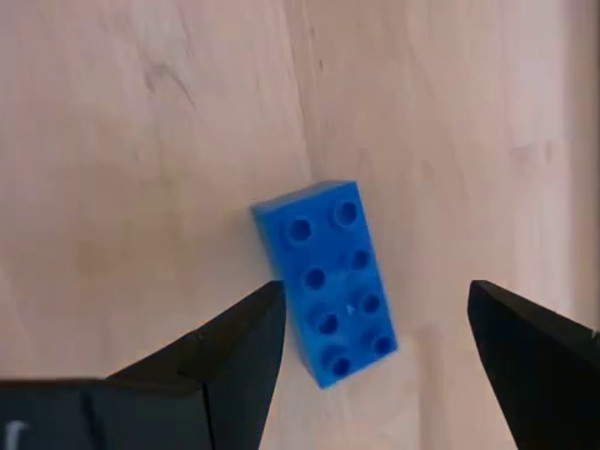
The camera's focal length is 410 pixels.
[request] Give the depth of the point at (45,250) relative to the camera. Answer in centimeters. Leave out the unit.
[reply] 12.3
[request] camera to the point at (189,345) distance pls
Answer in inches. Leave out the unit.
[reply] 2.7
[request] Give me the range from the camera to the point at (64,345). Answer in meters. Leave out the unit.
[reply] 0.127
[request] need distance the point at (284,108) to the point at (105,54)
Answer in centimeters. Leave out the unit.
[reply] 5.5
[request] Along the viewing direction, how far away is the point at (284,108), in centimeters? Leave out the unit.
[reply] 14.0
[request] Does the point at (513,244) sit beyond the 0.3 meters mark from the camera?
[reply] No.
